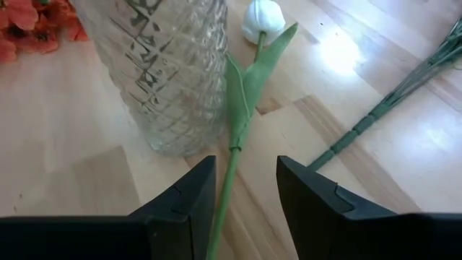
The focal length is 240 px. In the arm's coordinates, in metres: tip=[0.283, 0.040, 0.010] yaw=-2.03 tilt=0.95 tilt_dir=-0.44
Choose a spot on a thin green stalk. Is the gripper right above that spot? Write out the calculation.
Thin green stalk: pixel (227, 191)
Where the gripper would land: (250, 185)
Offset right in the picture ≈ -0.013 m
Offset up in the picture ≈ -0.004 m
Picture right, in the arm's axes = (cos(yaw), sin(yaw)) = (cos(-2.03), sin(-2.03)) = (-0.443, -0.896)
Picture up, in the arm's axes = (-sin(yaw), cos(yaw)) = (0.896, -0.443)
Move = offset right · picture right + offset up · picture up = -0.013 · (-0.443, -0.896) + (-0.004) · (0.896, -0.443) = (0.002, 0.013) m
New position = tip + move = (0.283, 0.040) + (0.002, 0.013) = (0.285, 0.053) m
Distance to move = √(0.002² + 0.013²) = 0.013 m
Lined up (within 0.02 m)? 0.013 < 0.02, so yes
